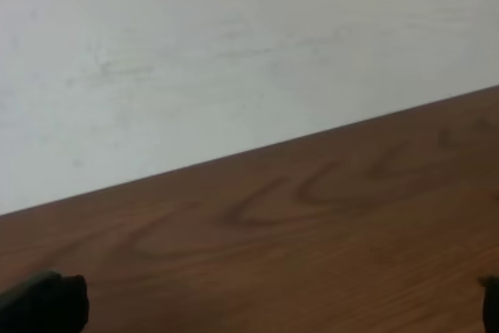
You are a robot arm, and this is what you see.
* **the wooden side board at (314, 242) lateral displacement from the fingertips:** right 2.8 centimeters
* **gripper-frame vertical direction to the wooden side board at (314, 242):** down
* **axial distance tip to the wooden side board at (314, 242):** 31.2 centimeters
